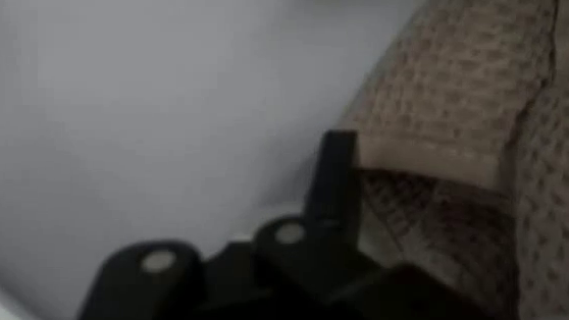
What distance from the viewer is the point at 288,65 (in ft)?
0.617

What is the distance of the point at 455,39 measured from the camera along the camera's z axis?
16.1 centimetres

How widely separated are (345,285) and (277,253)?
16mm

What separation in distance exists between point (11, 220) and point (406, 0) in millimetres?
110

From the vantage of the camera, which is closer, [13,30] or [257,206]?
[13,30]

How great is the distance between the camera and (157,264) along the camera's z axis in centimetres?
11.2

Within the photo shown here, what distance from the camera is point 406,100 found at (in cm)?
16.4

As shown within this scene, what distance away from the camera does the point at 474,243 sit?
17.3cm

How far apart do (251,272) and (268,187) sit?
3.41 inches

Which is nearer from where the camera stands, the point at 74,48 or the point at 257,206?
the point at 74,48

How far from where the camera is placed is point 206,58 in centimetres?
18.7

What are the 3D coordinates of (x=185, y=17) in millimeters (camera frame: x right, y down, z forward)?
(-23, -34, 182)

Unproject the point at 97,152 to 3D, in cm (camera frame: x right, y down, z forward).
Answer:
(-4.5, -0.3, 19.7)

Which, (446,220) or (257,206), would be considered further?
(257,206)

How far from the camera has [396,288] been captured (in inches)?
3.71

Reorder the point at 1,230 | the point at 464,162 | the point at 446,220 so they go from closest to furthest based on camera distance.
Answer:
1. the point at 464,162
2. the point at 446,220
3. the point at 1,230

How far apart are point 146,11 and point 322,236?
9.1cm

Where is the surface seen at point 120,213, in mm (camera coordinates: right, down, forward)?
(-41, 13, 204)

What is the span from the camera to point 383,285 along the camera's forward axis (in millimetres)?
95

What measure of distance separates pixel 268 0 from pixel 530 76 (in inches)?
2.58

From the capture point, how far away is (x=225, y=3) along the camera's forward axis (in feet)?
0.593

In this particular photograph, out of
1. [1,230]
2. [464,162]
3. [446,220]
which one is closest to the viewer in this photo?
[464,162]

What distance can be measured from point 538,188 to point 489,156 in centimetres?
1.7
